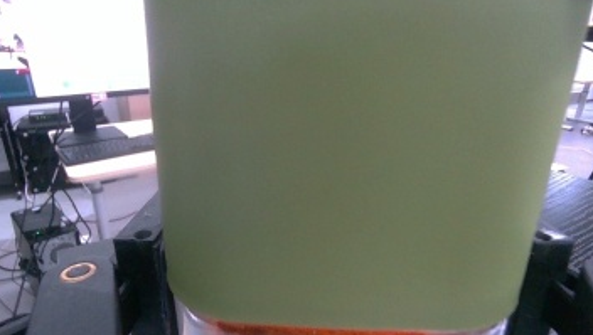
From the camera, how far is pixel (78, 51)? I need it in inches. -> Looks like 45.0 in.
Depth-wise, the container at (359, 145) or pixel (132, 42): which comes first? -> I'd say the container at (359, 145).
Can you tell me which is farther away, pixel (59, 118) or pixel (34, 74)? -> I think pixel (59, 118).
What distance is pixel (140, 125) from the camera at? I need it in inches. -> About 56.4 in from the camera.
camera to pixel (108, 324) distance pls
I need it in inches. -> 2.2 in.
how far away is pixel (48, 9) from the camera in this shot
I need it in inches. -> Pixel (48, 9) sits about 42.3 in away.
